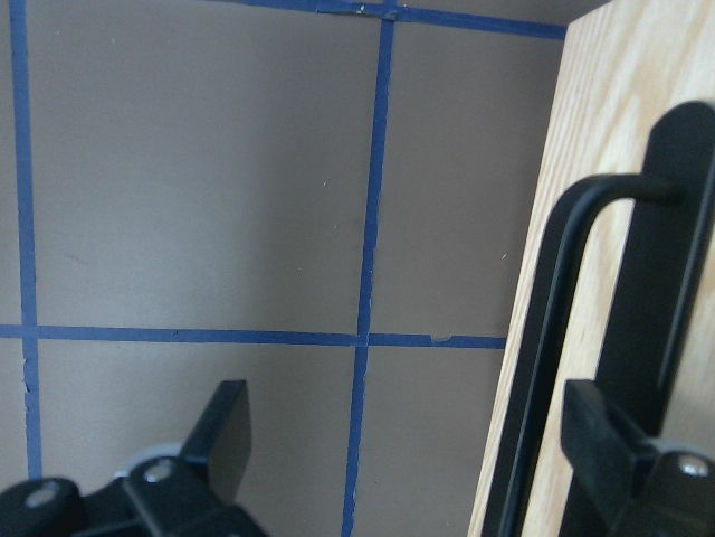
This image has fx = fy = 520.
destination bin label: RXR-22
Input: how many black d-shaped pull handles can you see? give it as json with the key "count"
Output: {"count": 1}
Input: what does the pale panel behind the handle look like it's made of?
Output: wood
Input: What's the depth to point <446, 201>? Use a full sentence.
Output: The estimated depth of point <446, 201> from the camera is 384 millimetres.
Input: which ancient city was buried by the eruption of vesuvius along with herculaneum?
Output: pompeii
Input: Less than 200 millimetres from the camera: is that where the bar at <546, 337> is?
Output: yes
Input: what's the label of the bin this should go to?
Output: RXR-22
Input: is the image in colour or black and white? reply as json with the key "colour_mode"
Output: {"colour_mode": "colour"}
